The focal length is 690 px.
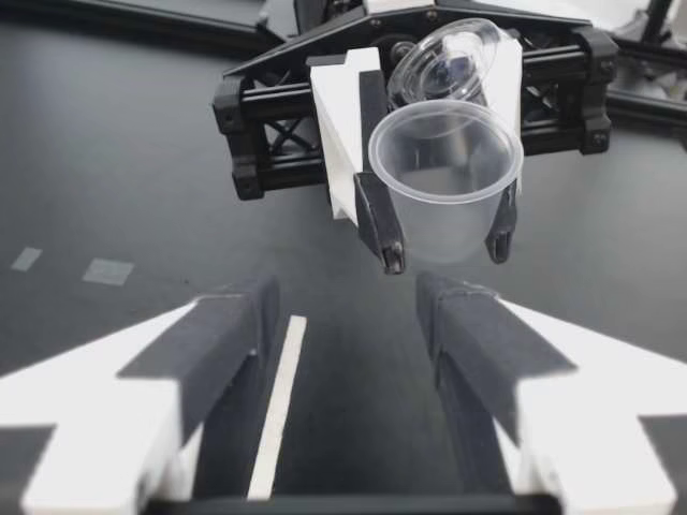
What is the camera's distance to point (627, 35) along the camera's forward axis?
2.379ft

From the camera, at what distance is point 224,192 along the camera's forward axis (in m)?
0.441

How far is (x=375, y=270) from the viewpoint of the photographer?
1.352 feet

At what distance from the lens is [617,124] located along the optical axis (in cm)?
58.9

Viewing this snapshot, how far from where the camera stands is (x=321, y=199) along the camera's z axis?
1.496ft

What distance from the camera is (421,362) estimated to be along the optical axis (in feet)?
1.176
